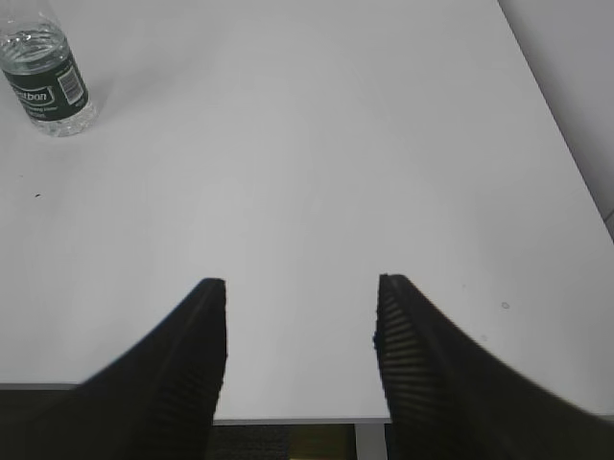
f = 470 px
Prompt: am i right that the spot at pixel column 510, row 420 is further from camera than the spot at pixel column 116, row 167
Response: no

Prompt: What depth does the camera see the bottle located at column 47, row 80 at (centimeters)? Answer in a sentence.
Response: The bottle located at column 47, row 80 sits about 43.1 centimeters away.

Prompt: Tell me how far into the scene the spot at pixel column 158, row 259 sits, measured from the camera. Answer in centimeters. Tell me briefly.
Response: 40.4 centimeters, roughly.

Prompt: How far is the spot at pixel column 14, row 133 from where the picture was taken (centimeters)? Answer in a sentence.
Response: I'd say 47.2 centimeters.

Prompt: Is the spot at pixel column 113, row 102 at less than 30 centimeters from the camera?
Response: no

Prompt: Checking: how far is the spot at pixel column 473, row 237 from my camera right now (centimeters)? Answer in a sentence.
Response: That's 44.6 centimeters.

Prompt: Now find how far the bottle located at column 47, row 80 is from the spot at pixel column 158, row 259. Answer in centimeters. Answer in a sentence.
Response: It's about 19.5 centimeters.

